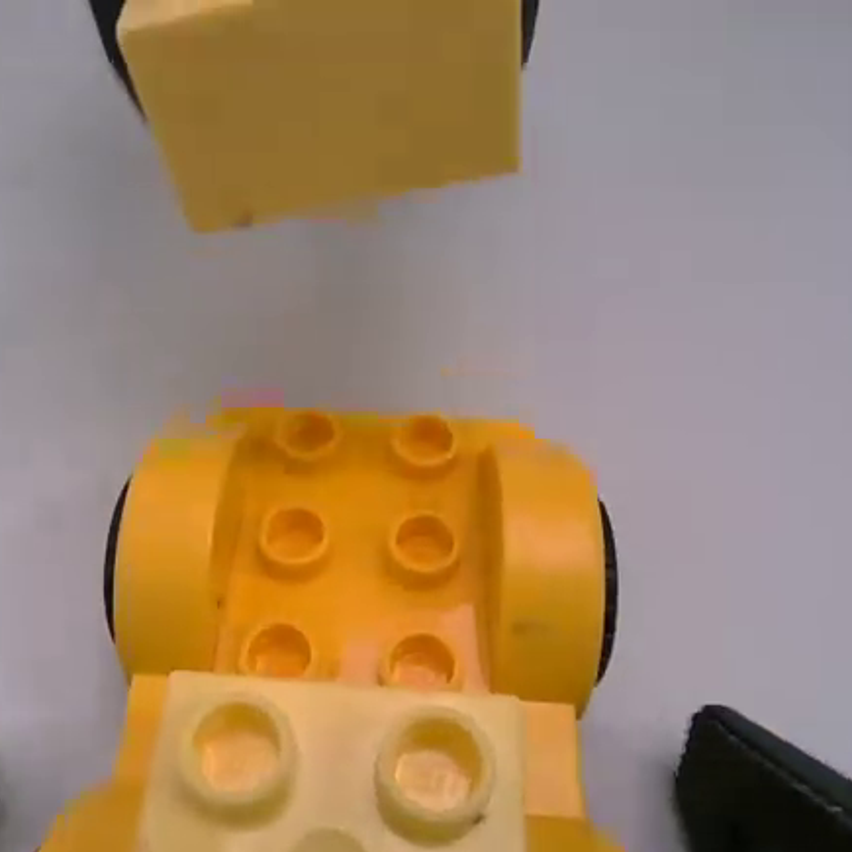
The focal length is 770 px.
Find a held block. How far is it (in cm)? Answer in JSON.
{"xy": [326, 96], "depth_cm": 7.3}
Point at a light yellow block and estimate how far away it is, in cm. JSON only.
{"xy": [326, 794], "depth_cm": 6.5}
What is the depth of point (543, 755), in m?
0.082
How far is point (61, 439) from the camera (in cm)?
13.8
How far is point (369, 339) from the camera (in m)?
0.151
